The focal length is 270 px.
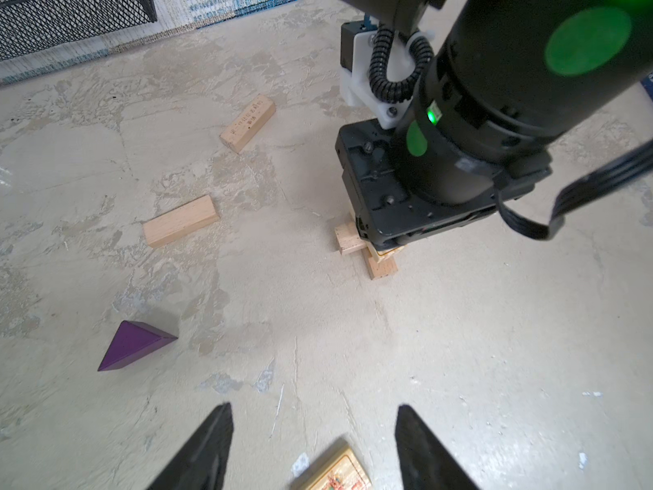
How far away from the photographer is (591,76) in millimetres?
74

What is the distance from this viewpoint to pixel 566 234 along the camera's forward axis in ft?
0.967

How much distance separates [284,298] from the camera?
0.896 feet

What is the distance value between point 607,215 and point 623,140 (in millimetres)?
102

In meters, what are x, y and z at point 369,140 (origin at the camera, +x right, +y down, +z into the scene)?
(0.024, -0.056, 0.155)

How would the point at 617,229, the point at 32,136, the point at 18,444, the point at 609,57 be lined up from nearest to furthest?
the point at 609,57 < the point at 18,444 < the point at 617,229 < the point at 32,136

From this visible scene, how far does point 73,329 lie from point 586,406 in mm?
473

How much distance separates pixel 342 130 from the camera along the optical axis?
154 millimetres

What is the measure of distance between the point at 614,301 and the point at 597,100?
0.289 metres

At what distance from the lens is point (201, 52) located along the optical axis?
0.378m

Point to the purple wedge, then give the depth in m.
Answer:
[133,345], 0.230 m

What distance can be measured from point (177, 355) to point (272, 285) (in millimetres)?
106

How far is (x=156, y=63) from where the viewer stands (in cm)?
37.2

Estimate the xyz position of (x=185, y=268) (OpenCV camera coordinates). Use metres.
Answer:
(-0.148, 0.022, 0.282)

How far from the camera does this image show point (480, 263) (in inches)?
11.24

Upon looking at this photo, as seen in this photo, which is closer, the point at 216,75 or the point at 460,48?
the point at 460,48

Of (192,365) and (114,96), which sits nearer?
(192,365)

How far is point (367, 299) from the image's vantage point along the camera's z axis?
273 millimetres
